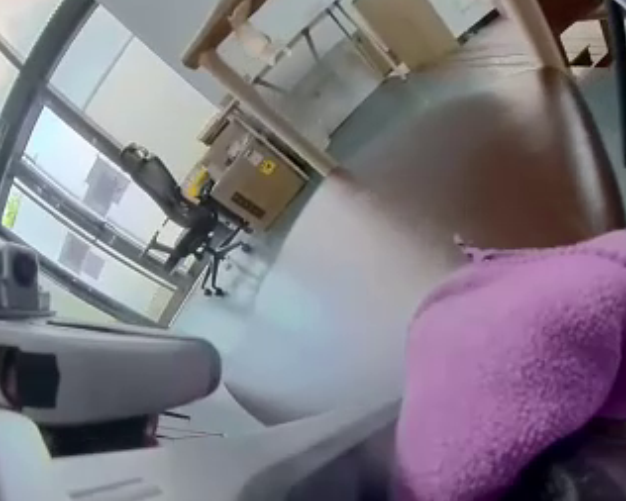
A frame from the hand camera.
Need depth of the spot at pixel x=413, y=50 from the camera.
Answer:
2.3 m
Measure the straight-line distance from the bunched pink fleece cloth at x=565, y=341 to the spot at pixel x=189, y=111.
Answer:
3.2 m
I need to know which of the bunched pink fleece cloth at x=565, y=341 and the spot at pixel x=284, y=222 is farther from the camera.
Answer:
the spot at pixel x=284, y=222
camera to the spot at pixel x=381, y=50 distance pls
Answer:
1.9 m
